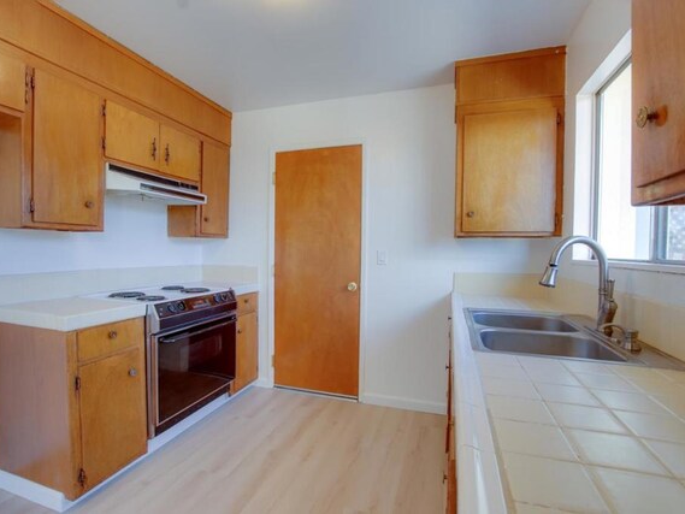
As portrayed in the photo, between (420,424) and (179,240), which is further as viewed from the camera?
(179,240)

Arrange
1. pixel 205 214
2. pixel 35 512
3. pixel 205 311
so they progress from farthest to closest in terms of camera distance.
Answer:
pixel 205 214 > pixel 205 311 > pixel 35 512

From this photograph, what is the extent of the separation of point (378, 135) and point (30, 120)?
2.06 m

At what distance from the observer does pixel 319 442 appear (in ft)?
6.86

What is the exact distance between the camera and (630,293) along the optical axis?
1.21m

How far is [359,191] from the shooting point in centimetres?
260

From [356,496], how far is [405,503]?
236mm

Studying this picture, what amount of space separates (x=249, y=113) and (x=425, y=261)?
6.58 ft

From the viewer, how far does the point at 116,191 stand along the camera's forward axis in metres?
2.07

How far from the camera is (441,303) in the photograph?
245 centimetres

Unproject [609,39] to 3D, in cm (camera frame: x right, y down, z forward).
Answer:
(113, -92, 141)

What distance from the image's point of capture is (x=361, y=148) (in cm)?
259

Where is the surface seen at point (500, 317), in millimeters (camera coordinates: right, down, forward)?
(808, 308, 1703)

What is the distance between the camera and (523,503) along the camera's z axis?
413 millimetres

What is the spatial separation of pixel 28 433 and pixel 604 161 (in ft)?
10.5

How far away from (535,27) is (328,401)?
9.17 ft

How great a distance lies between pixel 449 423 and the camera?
1.49 meters

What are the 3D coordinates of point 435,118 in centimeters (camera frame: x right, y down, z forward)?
(68, -102, 244)

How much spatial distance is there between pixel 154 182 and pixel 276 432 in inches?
72.2

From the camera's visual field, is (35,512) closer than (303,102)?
Yes

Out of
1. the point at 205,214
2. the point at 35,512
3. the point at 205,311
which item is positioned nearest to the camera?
the point at 35,512

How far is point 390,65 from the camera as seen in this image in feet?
7.09

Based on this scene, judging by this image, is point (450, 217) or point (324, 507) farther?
point (450, 217)
